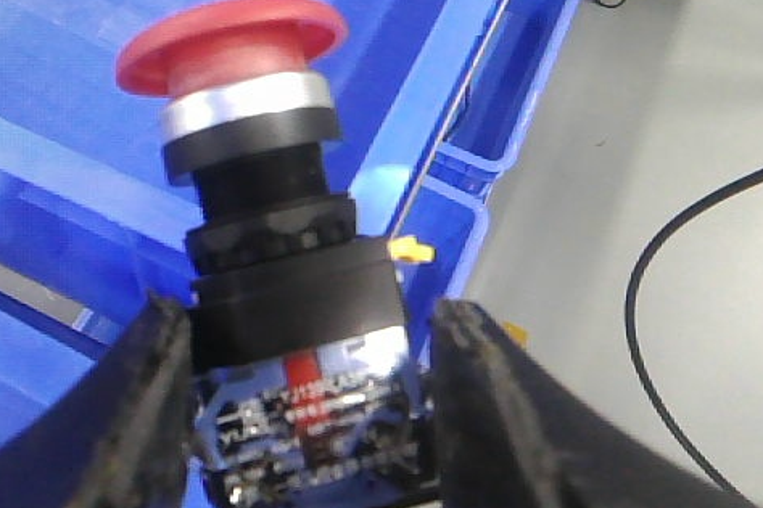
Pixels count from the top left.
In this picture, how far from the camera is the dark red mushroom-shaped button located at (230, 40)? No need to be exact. Approximately 12cm.
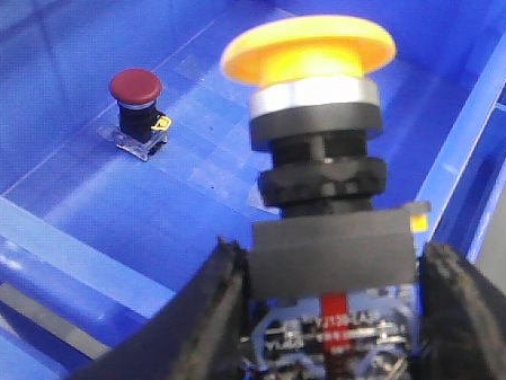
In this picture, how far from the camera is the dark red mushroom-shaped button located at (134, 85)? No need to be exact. Approximately 44cm.
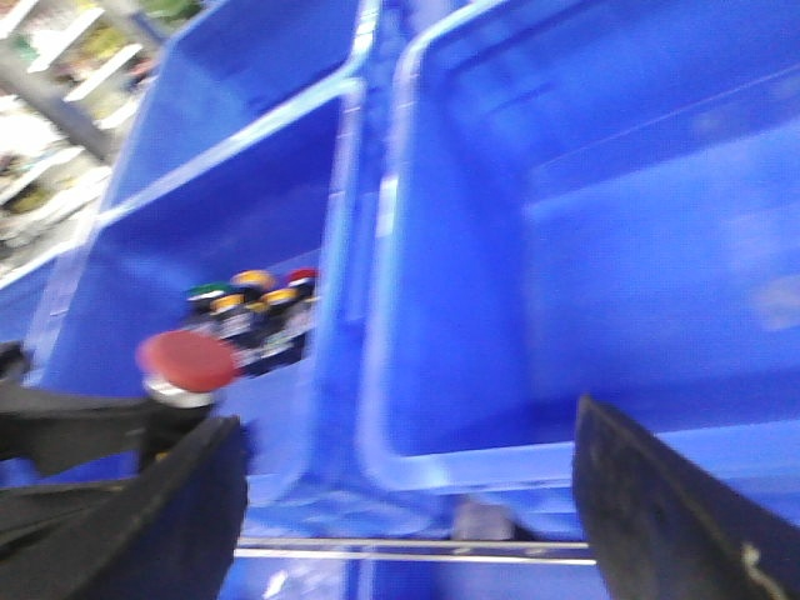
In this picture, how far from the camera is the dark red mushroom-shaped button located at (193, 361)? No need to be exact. Approximately 24cm.
